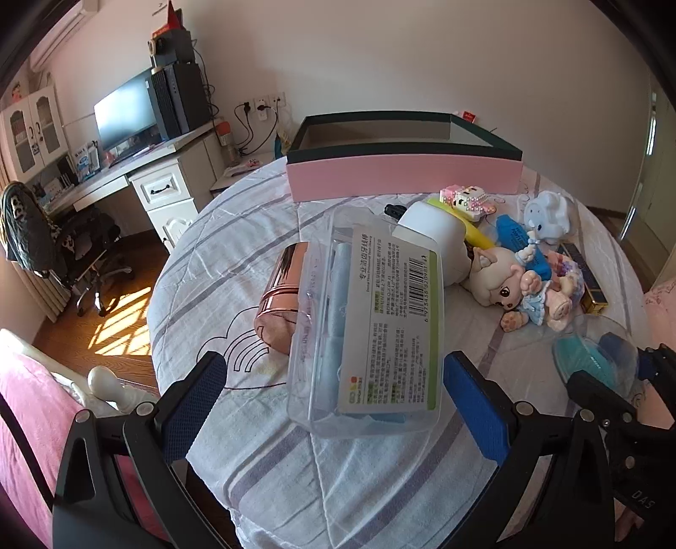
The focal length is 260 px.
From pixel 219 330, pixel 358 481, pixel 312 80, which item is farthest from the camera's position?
pixel 312 80

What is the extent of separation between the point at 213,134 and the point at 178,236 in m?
0.538

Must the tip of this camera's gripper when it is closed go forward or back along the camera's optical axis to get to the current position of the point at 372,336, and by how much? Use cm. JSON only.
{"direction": "back", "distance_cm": 4.3}

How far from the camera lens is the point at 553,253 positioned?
14.7 centimetres

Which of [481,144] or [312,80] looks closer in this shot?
[481,144]

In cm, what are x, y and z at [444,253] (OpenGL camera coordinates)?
(6.2, 1.4, -13.3)

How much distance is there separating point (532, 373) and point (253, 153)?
150.6 centimetres

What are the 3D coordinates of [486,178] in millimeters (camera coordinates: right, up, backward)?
(177, 115, -246)

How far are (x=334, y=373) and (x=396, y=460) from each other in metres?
0.060

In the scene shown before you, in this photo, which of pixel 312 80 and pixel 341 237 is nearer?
pixel 341 237

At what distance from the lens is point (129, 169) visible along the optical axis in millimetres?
798

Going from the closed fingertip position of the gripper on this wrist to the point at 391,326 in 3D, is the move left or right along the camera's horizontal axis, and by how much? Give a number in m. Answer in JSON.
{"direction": "right", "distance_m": 0.022}

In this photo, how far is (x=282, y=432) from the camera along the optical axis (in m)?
0.108

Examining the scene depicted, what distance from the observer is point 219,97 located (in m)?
1.059

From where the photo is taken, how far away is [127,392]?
34.3cm

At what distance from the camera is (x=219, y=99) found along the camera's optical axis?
3.488ft

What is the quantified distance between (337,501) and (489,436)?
70 millimetres

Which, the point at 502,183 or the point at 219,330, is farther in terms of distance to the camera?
the point at 502,183

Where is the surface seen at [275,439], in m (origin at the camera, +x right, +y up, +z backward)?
(-0.027, -0.078, -0.106)

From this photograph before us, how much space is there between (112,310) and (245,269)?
1.658 metres

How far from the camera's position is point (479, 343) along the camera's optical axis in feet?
0.430

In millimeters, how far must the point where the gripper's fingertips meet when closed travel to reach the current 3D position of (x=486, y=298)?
98

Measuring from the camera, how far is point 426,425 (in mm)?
96

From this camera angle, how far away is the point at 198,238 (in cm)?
24.0

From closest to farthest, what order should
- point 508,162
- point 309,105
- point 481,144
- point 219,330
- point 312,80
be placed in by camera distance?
point 219,330 < point 508,162 < point 481,144 < point 312,80 < point 309,105

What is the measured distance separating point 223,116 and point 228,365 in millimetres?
1469

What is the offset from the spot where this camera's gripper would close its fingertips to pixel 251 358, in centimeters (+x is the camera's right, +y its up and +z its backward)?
(-4.6, -1.1, -0.9)
